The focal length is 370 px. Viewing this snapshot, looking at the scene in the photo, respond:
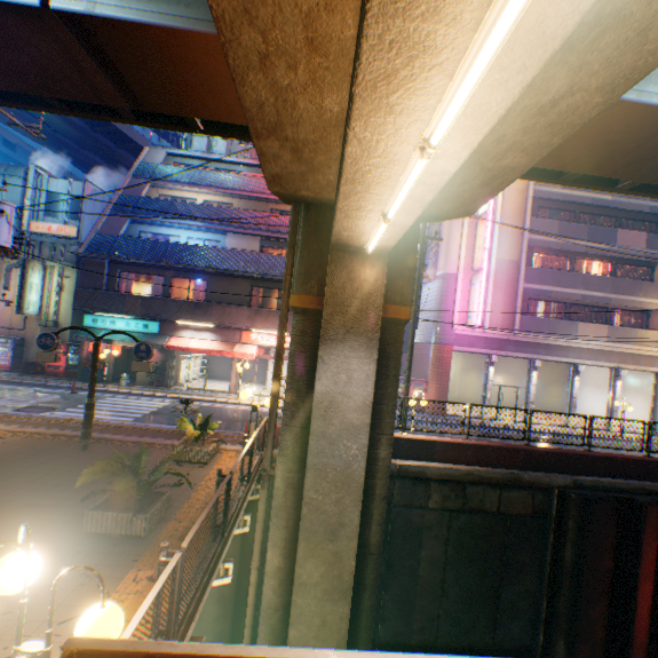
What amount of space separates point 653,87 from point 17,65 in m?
9.74

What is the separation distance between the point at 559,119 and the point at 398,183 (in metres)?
2.07

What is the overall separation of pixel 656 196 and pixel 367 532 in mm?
12910

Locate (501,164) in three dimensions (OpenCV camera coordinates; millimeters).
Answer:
(2700, -2559, 5687)

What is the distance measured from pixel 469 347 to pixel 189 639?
70.3ft

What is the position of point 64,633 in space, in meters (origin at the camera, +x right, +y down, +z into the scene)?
(-3.13, 3.62, 4.36)

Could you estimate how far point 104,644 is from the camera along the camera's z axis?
1.80 meters

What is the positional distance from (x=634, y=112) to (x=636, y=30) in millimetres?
2894

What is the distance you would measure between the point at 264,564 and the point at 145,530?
4.73 m

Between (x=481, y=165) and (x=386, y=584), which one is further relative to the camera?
(x=386, y=584)

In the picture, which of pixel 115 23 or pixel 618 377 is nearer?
pixel 115 23

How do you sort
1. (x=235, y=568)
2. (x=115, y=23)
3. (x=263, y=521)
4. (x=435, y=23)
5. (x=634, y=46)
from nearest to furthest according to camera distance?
(x=435, y=23) → (x=634, y=46) → (x=115, y=23) → (x=263, y=521) → (x=235, y=568)

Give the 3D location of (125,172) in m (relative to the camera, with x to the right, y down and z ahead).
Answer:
(-26.56, -20.44, 49.47)

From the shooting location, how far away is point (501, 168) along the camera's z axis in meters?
5.83

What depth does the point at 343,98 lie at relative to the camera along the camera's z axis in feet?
15.3

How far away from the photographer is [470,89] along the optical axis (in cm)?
328

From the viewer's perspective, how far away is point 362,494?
9.22m

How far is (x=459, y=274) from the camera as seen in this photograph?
22.7 meters

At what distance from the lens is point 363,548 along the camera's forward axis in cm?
956

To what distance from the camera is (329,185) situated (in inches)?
286

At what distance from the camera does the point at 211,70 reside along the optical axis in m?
5.69

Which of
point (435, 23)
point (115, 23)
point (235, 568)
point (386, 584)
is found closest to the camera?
point (435, 23)

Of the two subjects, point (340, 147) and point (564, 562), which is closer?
point (340, 147)
